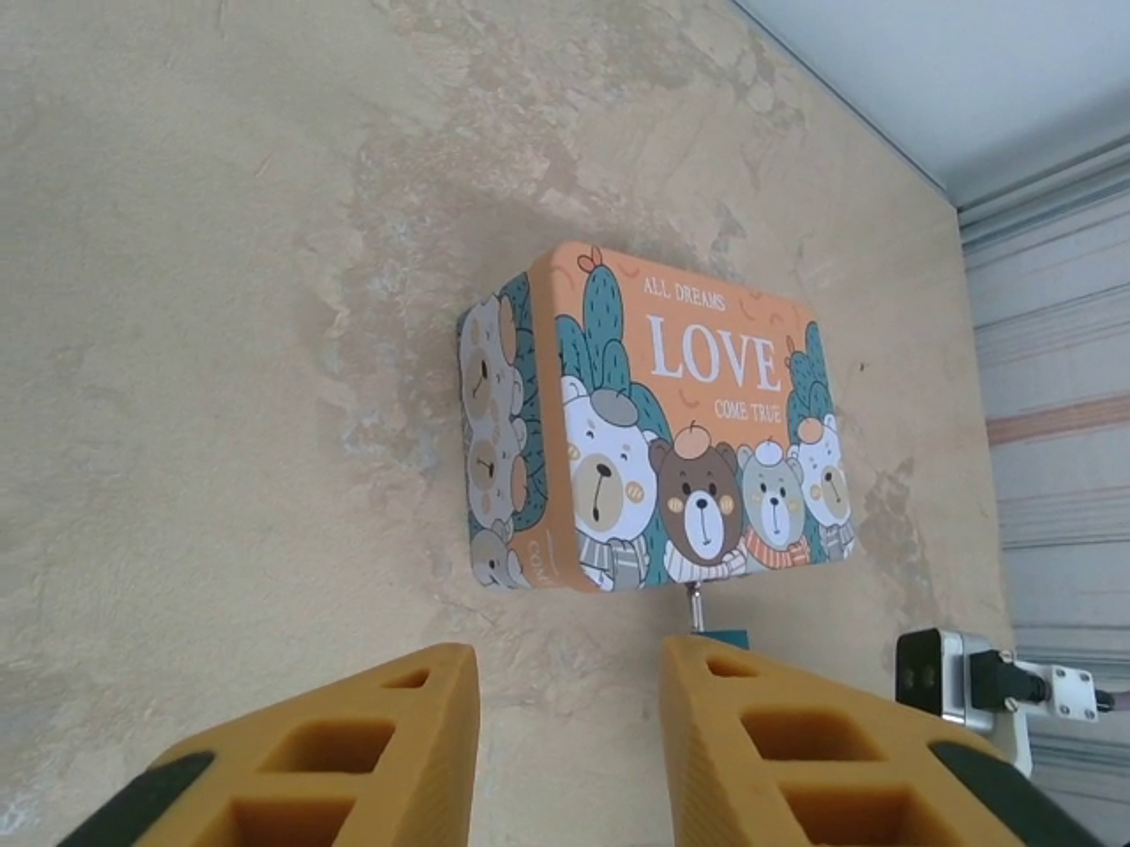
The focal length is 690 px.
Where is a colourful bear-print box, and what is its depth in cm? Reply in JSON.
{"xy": [654, 436], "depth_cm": 26.4}
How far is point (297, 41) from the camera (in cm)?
28.8
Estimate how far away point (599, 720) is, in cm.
30.9
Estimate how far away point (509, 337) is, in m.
0.273
